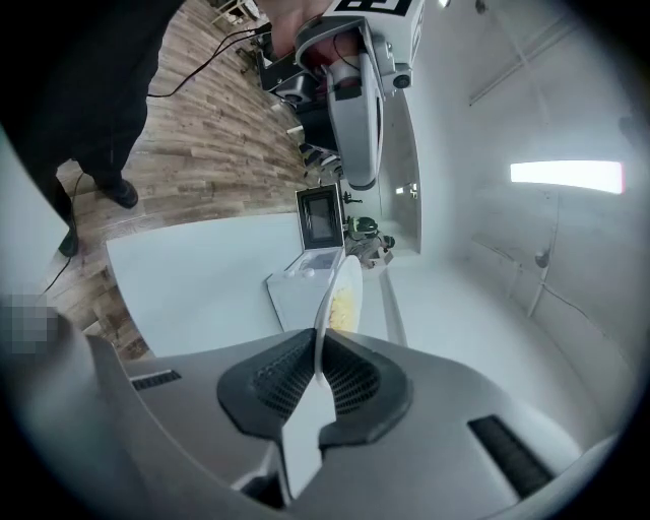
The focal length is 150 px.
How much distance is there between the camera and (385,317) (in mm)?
1782

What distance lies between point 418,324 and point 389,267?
150.6 cm

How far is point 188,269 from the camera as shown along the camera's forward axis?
28.6 centimetres

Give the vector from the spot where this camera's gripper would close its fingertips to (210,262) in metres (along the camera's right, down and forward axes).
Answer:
(-0.286, -0.035, 0.242)

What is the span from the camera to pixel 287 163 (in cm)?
240.7

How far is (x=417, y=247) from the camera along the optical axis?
2735mm

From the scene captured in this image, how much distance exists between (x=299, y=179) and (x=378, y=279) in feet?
8.036

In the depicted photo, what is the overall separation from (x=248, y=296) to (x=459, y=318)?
6.514 ft

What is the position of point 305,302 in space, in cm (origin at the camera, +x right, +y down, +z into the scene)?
(-6.4, 16.6, 53.3)

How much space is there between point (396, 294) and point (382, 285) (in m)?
0.496

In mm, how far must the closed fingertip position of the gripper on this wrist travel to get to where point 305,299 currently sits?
438

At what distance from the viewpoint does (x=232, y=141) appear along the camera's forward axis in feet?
3.999

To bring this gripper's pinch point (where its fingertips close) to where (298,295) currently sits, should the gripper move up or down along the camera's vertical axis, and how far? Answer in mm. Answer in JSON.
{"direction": "down", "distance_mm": 86}

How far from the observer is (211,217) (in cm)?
108.8

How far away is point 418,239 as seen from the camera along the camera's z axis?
2.624 meters

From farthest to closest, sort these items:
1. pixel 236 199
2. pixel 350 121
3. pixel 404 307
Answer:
pixel 404 307
pixel 236 199
pixel 350 121

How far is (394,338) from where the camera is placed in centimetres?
144.8

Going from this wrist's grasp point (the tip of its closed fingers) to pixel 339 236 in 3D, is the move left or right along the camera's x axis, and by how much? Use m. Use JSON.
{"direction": "right", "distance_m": 0.101}

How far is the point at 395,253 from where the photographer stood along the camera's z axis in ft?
9.395

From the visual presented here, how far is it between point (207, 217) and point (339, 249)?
1.077 meters

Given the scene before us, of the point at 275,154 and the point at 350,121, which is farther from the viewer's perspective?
the point at 275,154

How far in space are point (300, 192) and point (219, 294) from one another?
700mm

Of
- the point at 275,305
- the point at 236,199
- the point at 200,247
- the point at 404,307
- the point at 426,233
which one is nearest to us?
the point at 200,247

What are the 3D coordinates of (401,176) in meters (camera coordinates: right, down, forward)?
(3.272, -3.317, 5.577)

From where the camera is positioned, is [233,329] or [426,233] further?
[426,233]

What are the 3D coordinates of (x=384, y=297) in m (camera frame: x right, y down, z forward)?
(0.918, 0.619, 2.169)
